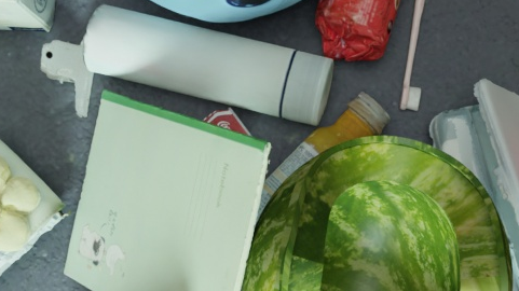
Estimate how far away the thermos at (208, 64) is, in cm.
93.2
